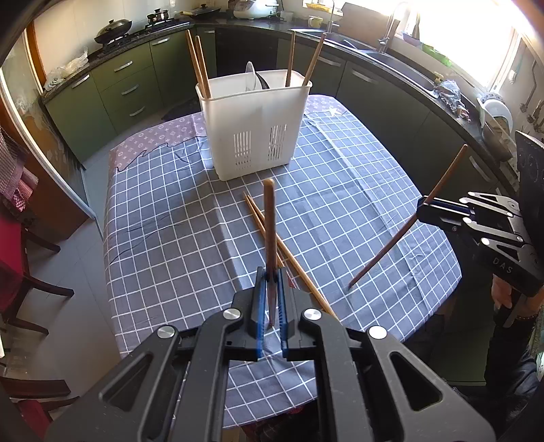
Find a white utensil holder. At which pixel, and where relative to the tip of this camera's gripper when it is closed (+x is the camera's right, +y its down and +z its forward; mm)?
(255, 125), offset (-19, -162, 124)

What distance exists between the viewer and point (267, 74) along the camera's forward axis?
0.24 metres

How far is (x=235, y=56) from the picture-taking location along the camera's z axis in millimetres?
1056

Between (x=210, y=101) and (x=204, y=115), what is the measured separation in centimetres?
2.8

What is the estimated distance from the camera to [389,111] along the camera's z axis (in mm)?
672

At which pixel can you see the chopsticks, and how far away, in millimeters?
(201, 68), 192 millimeters

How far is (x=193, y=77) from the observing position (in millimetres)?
1433

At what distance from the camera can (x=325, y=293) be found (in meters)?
0.26

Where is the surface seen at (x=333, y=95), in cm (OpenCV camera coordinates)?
(29.7, -60.5, 82.8)

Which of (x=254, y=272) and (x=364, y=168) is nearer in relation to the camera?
(x=254, y=272)

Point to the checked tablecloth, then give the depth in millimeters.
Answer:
(357, 203), 335 millimeters

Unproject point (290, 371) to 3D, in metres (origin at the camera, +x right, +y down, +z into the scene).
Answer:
(0.025, 0.185, 0.211)

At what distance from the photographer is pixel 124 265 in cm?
25.5

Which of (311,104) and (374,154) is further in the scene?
(311,104)

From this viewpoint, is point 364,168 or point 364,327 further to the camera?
point 364,168

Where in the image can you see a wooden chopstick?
(270, 234)

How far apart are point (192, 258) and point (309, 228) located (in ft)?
0.57

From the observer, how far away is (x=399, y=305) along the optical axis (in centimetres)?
25.6

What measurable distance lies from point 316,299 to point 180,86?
75.41 inches

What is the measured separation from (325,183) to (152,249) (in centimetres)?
30.0

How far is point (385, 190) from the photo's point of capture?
356mm
